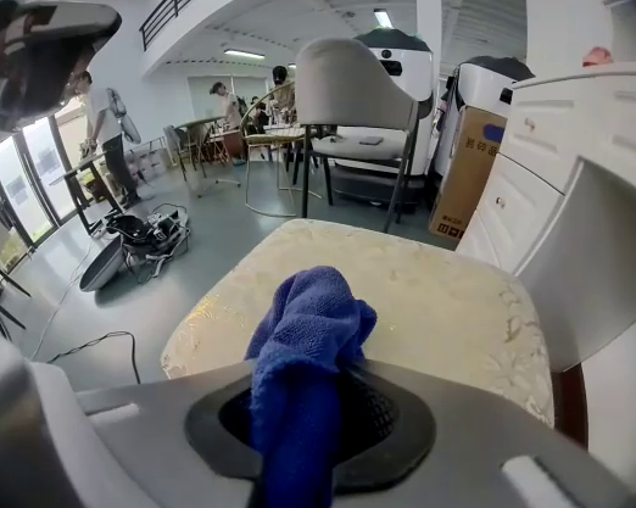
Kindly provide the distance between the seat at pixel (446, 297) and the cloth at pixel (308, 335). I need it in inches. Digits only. 5.1
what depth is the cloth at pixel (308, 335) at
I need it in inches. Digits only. 3.2
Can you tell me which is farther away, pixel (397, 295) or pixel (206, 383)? pixel (397, 295)
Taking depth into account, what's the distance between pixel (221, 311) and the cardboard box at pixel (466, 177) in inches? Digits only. 41.7
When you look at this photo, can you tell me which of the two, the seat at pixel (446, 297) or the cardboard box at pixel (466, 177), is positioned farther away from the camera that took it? cardboard box
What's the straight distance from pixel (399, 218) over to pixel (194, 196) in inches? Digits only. 72.5
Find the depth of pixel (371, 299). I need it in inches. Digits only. 5.7
